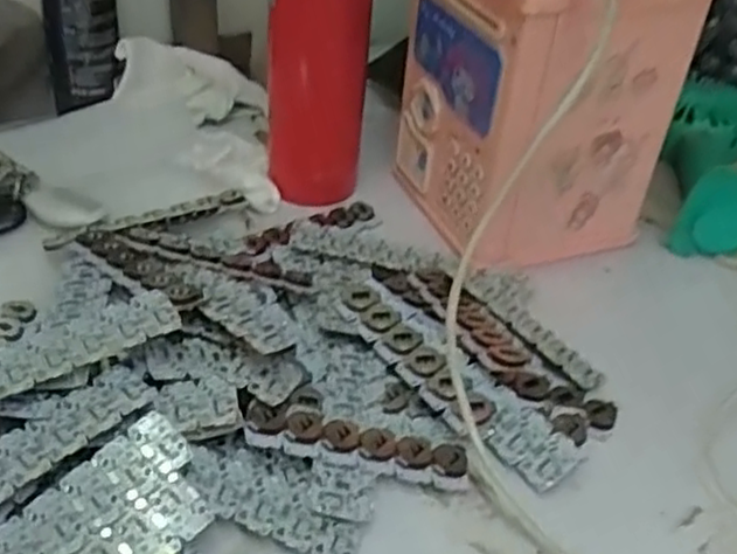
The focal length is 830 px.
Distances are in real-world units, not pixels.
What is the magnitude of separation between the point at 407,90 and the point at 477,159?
9.5 centimetres

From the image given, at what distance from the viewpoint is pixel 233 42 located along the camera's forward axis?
2.350 ft

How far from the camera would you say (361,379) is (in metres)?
0.43

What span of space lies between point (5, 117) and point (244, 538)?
0.44 metres

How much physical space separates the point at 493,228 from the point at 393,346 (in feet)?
0.37

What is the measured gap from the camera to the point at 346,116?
592mm

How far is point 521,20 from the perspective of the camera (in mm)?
431

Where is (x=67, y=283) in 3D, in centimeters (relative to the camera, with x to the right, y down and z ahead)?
(-16.5, 0.3, 44.2)

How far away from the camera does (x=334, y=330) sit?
455 millimetres

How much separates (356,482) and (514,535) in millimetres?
75

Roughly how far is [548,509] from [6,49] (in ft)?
1.59

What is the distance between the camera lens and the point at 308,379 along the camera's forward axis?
1.425 ft

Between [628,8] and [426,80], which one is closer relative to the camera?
[628,8]

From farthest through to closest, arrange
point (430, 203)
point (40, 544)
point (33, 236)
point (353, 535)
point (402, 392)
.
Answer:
point (430, 203), point (33, 236), point (402, 392), point (353, 535), point (40, 544)

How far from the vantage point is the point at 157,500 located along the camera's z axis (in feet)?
1.15

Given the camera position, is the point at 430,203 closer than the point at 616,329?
No

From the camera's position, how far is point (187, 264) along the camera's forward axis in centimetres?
45.1

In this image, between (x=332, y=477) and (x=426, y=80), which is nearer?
(x=332, y=477)

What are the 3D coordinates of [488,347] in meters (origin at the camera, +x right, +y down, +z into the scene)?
(0.061, 0.037, 0.434)

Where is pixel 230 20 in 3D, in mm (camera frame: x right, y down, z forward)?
(-115, -213, 687)

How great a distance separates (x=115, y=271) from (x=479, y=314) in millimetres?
202

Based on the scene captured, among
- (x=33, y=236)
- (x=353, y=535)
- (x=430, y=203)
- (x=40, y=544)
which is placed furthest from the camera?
(x=430, y=203)

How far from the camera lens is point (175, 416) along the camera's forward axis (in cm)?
37.7
